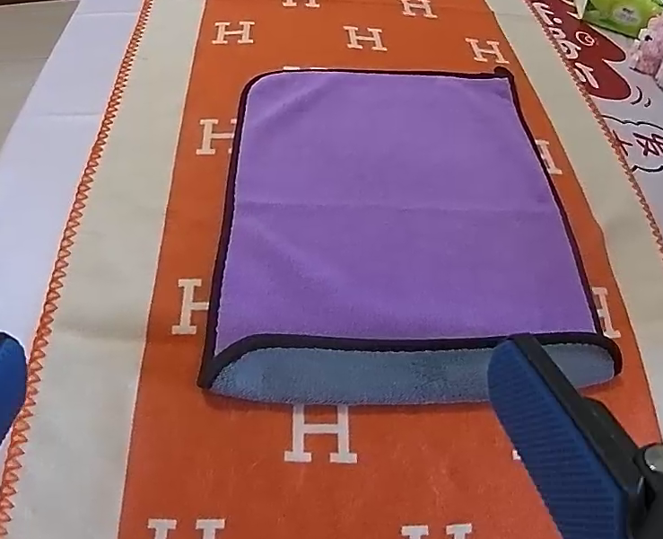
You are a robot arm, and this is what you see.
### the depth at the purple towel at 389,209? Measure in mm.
445 millimetres

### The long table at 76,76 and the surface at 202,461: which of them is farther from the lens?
The long table at 76,76

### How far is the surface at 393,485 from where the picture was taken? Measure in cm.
32.7 centimetres

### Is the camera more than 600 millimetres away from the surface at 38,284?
No

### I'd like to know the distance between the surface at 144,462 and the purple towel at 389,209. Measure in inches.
10.5 inches

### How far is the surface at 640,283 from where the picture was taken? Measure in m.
0.431 metres

